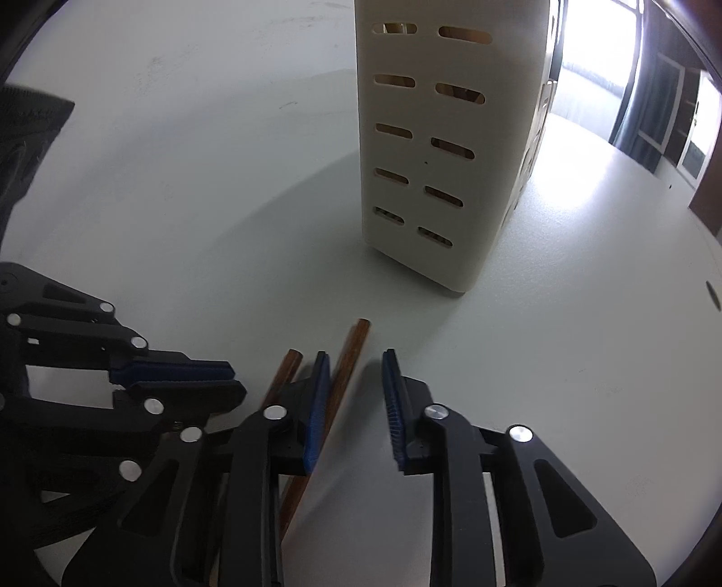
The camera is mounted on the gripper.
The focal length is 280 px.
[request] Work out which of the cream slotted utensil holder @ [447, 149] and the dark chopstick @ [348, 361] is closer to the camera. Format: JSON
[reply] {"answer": "cream slotted utensil holder"}
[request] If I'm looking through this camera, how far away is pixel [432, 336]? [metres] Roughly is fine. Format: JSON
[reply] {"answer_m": 0.17}
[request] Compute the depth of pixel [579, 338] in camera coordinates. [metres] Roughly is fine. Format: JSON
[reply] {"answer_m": 0.16}
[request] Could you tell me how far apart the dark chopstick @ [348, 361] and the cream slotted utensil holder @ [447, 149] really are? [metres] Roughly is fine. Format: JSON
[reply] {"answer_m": 0.12}
